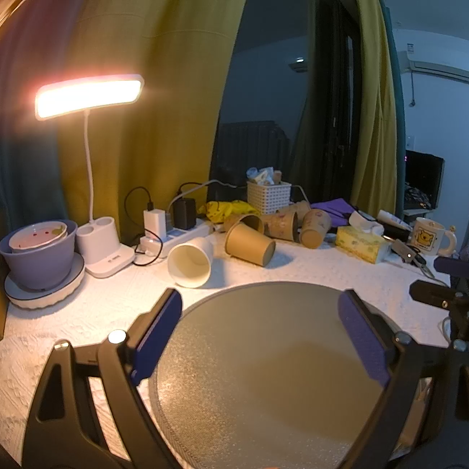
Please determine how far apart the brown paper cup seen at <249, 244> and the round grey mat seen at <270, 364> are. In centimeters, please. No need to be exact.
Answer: About 23 cm.
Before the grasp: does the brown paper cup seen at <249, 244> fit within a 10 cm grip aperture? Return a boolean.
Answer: True
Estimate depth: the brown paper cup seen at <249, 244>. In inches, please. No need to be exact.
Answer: About 16 in.
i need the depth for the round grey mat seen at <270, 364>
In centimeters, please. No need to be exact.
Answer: About 20 cm.
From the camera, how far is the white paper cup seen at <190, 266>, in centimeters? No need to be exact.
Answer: About 34 cm.
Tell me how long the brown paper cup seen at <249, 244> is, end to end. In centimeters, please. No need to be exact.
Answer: About 9 cm.
